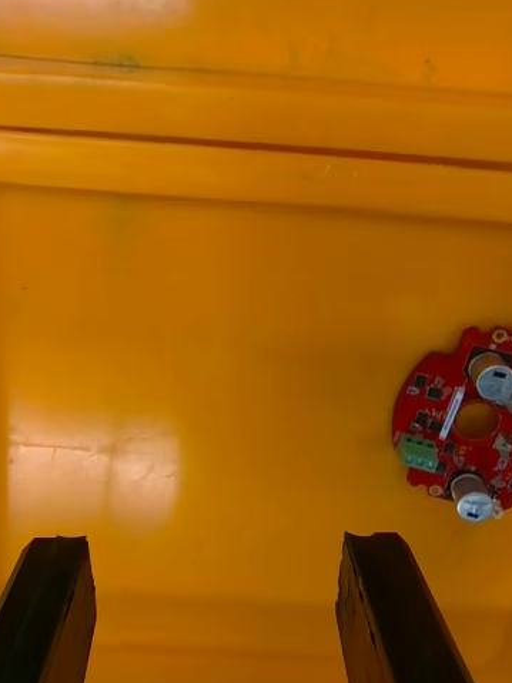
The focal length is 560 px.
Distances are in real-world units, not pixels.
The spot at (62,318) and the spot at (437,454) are 186 millimetres apart.
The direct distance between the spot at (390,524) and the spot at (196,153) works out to 225 millimetres.
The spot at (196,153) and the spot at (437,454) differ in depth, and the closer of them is the spot at (196,153).
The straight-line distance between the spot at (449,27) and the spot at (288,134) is 99 millimetres.
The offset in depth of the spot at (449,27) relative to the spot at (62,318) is -41 millimetres.
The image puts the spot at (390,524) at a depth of 304 millimetres.
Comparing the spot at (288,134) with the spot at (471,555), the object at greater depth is the spot at (471,555).
